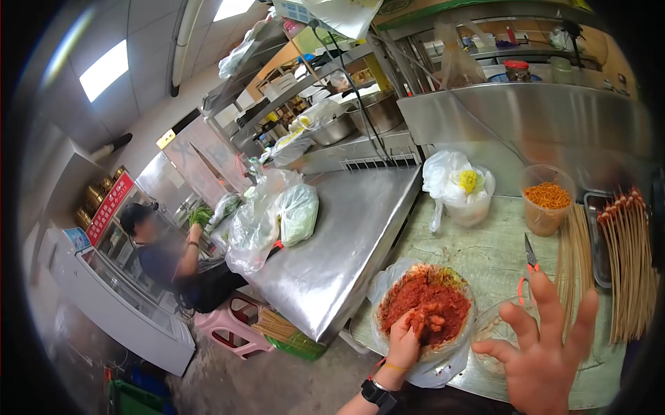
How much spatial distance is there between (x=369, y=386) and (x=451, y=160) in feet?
1.881

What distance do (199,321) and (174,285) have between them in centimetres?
29.8

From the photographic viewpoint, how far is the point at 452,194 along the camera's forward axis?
0.470m

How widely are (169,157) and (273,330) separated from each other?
139.92 inches

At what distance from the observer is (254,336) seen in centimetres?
119.0

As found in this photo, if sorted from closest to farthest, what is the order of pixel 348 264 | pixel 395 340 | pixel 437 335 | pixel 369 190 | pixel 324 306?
pixel 395 340, pixel 437 335, pixel 324 306, pixel 348 264, pixel 369 190

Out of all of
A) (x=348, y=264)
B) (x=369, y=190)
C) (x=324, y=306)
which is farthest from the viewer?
(x=369, y=190)

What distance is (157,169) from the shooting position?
250.1 cm

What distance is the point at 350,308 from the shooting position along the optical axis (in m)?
0.486

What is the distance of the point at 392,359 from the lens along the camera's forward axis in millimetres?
302

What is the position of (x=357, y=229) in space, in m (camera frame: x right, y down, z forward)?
(0.041, 0.028, 0.604)

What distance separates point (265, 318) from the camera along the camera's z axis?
3.294ft

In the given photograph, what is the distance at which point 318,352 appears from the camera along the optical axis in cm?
101.8

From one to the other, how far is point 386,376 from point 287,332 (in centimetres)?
78.6

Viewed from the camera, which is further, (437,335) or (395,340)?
(437,335)

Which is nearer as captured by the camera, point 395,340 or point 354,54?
point 395,340

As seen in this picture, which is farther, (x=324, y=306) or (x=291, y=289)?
(x=291, y=289)

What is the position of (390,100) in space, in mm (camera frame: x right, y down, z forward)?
(159, -393, 614)

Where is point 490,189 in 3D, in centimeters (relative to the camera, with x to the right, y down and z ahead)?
(39.1, -8.0, 46.0)

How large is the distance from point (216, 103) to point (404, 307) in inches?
62.84

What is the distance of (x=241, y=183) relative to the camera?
355.7 centimetres

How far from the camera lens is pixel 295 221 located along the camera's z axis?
683mm

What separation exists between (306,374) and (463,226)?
3.701ft
